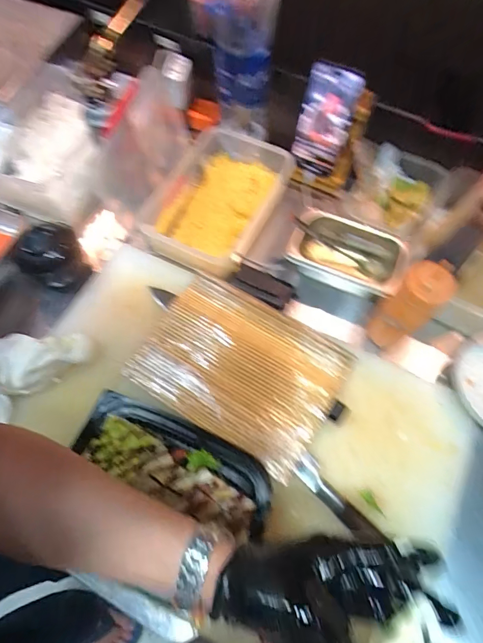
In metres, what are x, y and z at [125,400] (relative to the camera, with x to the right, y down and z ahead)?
(-0.149, 0.102, 0.484)

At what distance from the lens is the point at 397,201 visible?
0.619 meters

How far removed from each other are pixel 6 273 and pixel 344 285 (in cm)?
53.3

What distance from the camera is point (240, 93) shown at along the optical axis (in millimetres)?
612

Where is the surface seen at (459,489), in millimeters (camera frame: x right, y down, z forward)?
(276, 213, 476)

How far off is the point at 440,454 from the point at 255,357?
0.894ft

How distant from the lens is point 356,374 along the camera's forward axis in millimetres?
519

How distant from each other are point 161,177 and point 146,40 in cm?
24.4

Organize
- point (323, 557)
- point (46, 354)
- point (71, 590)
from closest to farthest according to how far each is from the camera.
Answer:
point (323, 557) → point (46, 354) → point (71, 590)

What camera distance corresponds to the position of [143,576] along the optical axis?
0.935 feet

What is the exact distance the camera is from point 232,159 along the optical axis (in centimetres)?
68.7

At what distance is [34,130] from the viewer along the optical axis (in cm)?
64.3

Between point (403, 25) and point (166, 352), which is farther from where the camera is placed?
point (403, 25)

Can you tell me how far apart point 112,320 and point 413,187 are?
1.742 feet

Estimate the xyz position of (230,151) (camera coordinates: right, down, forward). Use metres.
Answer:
(-0.020, -0.306, 0.678)

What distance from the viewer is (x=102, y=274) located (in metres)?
0.625

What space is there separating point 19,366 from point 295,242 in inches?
16.84

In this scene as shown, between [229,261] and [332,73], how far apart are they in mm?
298

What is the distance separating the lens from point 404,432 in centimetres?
49.9

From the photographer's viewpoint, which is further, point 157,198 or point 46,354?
point 157,198

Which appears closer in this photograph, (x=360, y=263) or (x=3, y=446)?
(x=3, y=446)

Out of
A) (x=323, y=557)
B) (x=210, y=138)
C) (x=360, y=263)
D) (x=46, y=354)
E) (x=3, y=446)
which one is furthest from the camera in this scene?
(x=210, y=138)

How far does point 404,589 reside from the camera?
27.6 cm
